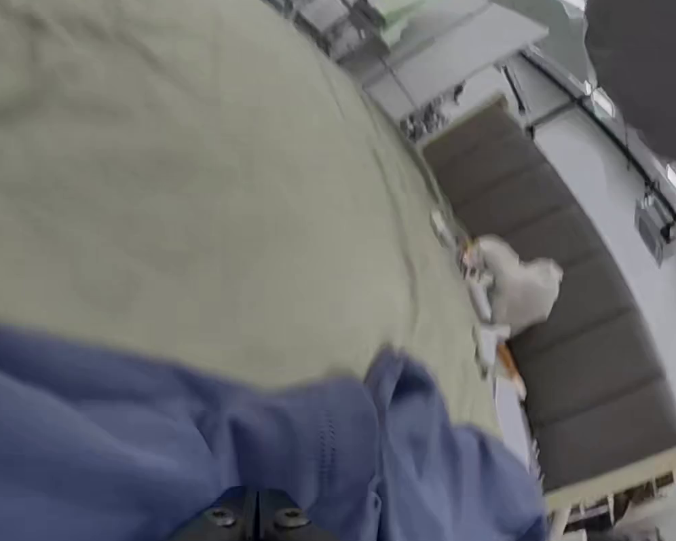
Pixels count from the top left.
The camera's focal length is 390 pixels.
> Please report the distance between the lens and pixel column 273, row 187.
0.249 m
> Would pixel column 447, row 127 be farther from the viewpoint than pixel column 181, row 189? True or false?
True
> I want to know how far pixel column 258, row 83 is from the camera.
0.347 m
> How far does pixel column 243, row 7 lie from the point of view of this shot?
0.530 m
> Which of pixel column 249, row 190 and pixel column 27, row 516 is the camera farther from?
Pixel column 249, row 190
